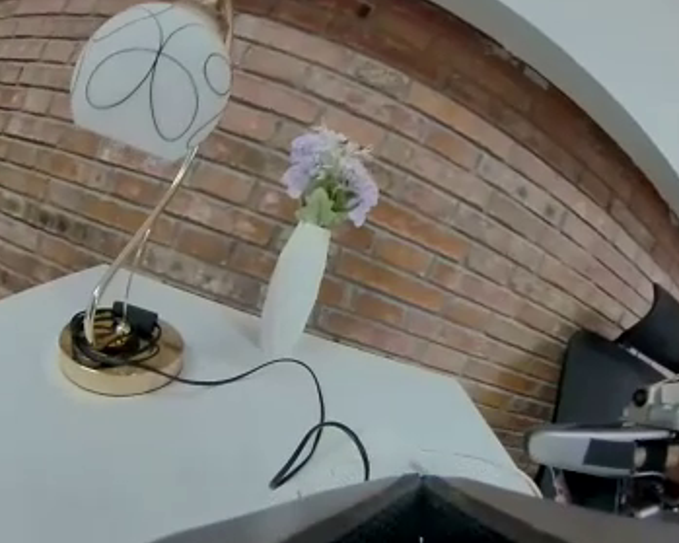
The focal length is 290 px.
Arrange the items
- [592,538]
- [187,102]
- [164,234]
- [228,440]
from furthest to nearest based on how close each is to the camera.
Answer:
[164,234] → [228,440] → [187,102] → [592,538]

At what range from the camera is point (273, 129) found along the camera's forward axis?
21.40 inches

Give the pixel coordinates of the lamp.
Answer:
[148, 76]

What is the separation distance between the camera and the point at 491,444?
1.259 feet

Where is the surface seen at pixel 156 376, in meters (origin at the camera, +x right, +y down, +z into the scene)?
(-0.211, 0.107, 0.308)

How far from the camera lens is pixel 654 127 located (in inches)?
14.81

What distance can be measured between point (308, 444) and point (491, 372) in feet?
1.716

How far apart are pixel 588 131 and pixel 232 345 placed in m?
0.859

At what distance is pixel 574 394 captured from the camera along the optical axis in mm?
486

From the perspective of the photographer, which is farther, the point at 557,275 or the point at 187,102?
the point at 557,275

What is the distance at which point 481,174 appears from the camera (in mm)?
547

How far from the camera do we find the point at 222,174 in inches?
21.95

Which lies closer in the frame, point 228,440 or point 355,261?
point 228,440

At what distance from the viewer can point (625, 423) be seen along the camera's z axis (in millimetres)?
149

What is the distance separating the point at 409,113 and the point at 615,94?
40.0cm

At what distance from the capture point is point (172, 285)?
1.938ft

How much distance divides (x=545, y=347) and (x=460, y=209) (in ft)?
1.403

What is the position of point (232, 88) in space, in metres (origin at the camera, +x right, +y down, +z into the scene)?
(-0.208, -0.340, 0.532)
